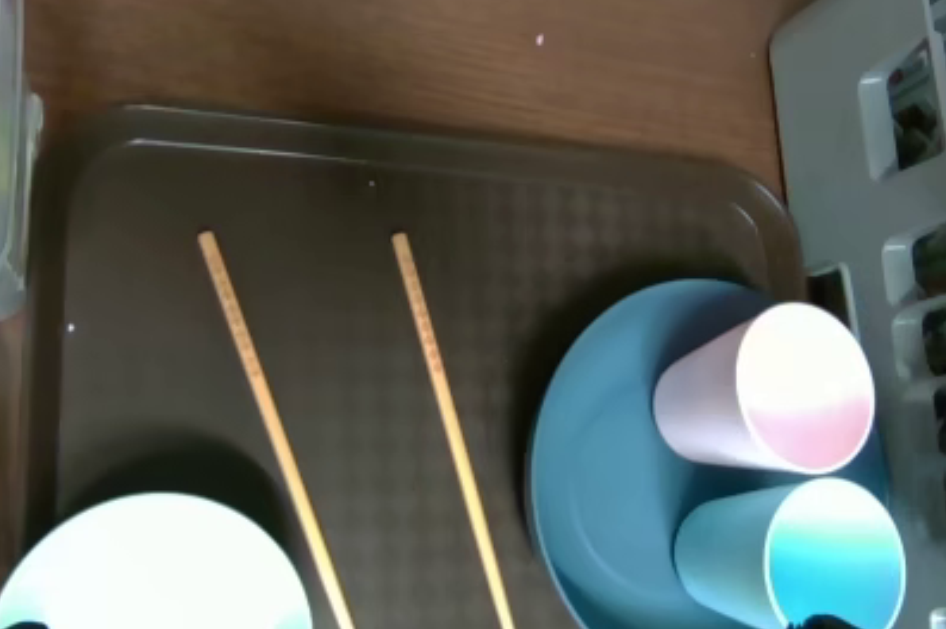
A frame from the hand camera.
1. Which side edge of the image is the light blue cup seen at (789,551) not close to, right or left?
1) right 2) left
2
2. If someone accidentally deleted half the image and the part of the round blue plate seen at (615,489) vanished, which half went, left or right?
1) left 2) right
2
